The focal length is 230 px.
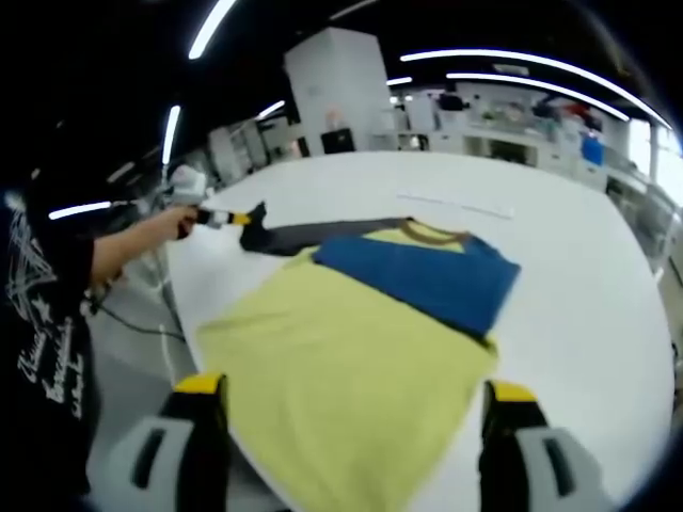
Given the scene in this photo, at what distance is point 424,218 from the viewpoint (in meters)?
0.42

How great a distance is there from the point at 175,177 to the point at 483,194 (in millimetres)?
666

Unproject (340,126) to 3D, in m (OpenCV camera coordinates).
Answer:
(-0.126, -1.949, 2.490)

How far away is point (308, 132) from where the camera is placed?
276.4cm

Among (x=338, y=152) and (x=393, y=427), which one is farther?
(x=338, y=152)

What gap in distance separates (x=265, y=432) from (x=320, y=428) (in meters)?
0.06

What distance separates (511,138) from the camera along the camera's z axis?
139.6 cm

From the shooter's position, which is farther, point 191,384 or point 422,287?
point 422,287

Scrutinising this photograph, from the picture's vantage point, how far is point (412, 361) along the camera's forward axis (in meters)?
0.21

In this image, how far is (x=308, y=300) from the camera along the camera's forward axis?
12.50 inches

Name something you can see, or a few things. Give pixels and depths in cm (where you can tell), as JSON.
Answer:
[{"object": "yellow T-shirt", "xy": [342, 373], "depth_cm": 22.0}, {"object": "black sheet", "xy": [320, 235], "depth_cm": 44.2}, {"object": "thin white strip", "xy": [454, 203], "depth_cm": 44.7}, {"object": "large white table", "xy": [576, 309]}]

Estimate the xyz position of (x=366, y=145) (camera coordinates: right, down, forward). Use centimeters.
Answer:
(20.7, -167.5, 257.0)

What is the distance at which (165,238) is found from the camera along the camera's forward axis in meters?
0.31

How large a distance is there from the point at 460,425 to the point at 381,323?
147mm

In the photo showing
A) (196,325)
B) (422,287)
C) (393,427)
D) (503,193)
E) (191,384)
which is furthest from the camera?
(503,193)

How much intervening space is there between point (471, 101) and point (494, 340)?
5.04m

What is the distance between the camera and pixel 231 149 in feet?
14.09

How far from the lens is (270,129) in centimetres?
429.3
